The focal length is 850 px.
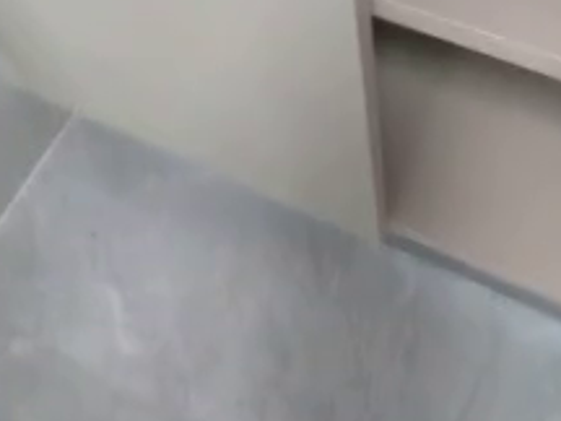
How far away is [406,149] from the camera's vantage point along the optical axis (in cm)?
80.4

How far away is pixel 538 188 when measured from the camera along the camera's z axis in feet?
2.434

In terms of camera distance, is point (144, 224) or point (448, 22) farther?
point (144, 224)

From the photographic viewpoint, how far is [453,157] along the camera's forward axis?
0.783 meters

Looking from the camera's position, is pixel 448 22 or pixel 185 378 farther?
pixel 185 378

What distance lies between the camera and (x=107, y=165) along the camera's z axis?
97.2 cm

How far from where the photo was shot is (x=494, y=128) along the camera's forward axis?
2.561 ft

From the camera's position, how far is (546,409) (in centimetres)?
76.9

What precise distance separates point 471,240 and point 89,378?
419 millimetres

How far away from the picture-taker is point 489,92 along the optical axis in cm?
79.7

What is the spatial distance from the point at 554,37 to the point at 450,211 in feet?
0.897

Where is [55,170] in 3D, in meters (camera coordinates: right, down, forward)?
(-0.255, -0.044, 0.963)

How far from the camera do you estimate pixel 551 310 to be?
777 mm

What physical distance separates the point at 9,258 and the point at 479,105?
1.739ft

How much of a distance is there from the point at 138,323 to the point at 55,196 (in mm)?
187

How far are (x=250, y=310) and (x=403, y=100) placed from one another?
10.23 inches

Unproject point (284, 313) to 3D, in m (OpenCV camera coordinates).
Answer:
(0.004, 0.107, 0.864)

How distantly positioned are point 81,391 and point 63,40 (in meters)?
0.386

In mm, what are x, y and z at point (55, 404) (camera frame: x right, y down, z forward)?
(-237, 204, 869)

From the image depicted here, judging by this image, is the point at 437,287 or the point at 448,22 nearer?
the point at 448,22

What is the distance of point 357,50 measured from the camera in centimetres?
45.0
